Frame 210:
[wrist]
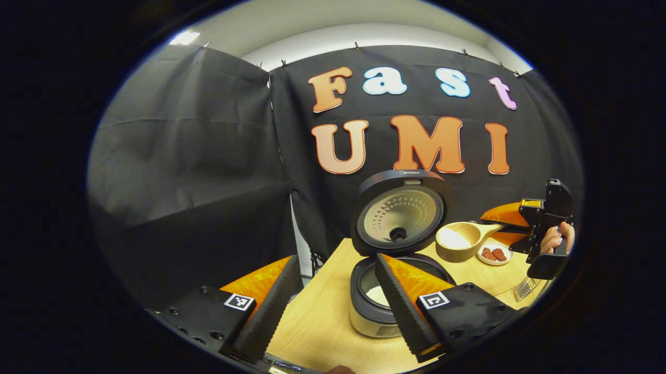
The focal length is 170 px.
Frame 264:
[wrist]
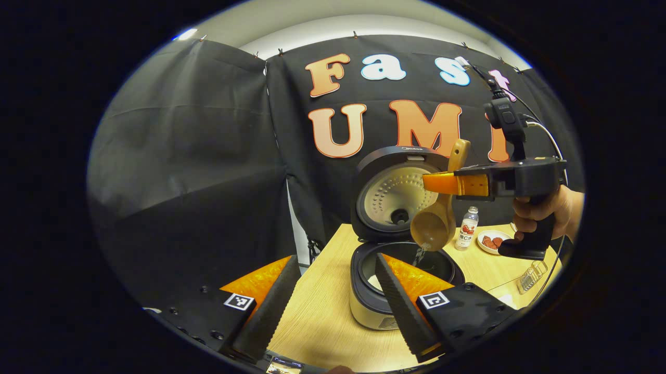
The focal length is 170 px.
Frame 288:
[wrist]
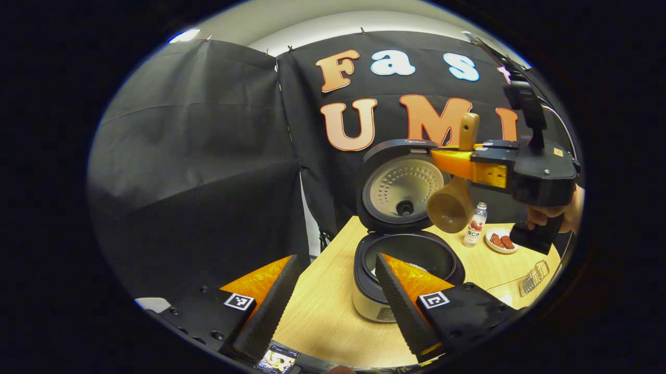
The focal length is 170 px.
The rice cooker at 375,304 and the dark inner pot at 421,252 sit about 22.0 centimeters from each other.
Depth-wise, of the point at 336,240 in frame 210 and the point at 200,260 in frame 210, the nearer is the point at 200,260 in frame 210.
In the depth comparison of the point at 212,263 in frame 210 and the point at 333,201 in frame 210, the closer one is the point at 212,263 in frame 210.
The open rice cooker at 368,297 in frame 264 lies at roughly 22.2 centimeters from the camera.
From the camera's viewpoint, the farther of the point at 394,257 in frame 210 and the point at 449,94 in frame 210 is the point at 449,94 in frame 210.
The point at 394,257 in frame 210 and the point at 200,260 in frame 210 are 69.1 centimeters apart.
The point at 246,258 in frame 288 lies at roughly 69.6 centimeters from the camera.
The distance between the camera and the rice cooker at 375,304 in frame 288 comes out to 20.9 centimeters.
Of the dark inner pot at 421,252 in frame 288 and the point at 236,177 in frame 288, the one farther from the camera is the point at 236,177 in frame 288.
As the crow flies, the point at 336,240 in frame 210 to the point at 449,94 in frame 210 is 125.6 centimeters.
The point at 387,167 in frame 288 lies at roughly 30.5 centimeters from the camera.
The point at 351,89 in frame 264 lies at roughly 71.9 centimeters from the camera.
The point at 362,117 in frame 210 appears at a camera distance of 77.2 centimeters.
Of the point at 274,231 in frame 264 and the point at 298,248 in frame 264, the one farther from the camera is the point at 298,248 in frame 264.
